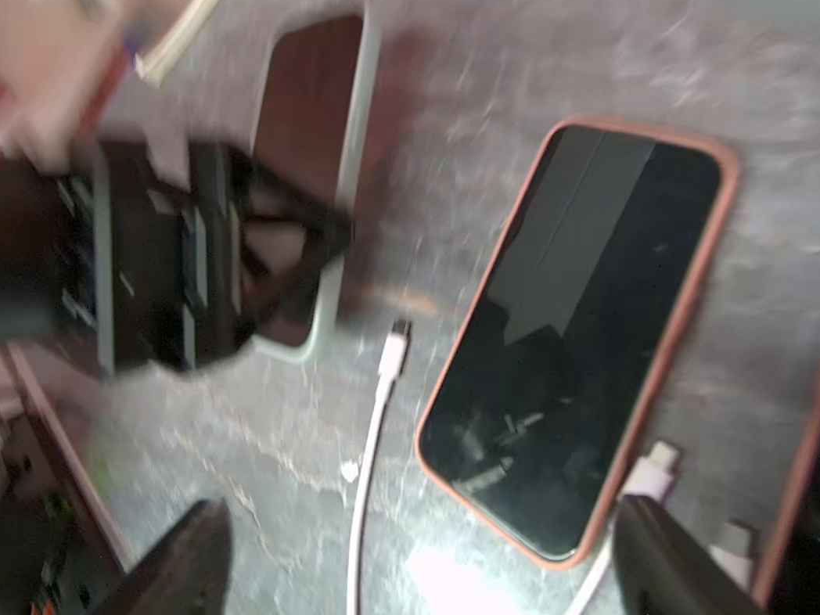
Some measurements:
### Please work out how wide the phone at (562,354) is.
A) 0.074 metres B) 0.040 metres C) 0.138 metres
A) 0.074 metres

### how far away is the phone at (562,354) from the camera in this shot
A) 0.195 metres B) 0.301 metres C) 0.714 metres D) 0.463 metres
A) 0.195 metres

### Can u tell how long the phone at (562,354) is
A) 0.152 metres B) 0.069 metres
A) 0.152 metres

